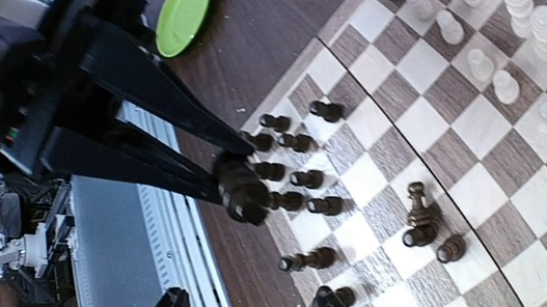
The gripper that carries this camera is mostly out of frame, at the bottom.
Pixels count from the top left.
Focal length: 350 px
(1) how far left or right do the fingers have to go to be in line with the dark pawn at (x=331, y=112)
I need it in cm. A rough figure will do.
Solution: right: 7 cm
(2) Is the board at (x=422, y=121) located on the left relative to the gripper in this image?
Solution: no
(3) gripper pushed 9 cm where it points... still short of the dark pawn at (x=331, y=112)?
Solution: yes
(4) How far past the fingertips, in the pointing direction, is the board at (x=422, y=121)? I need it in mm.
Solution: 133 mm
